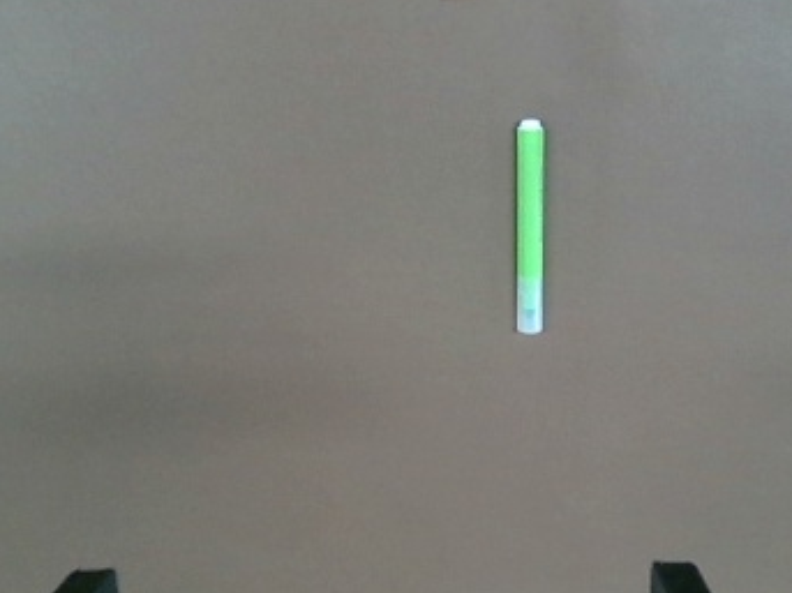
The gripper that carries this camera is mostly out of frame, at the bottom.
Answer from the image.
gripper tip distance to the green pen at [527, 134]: 40.5 cm
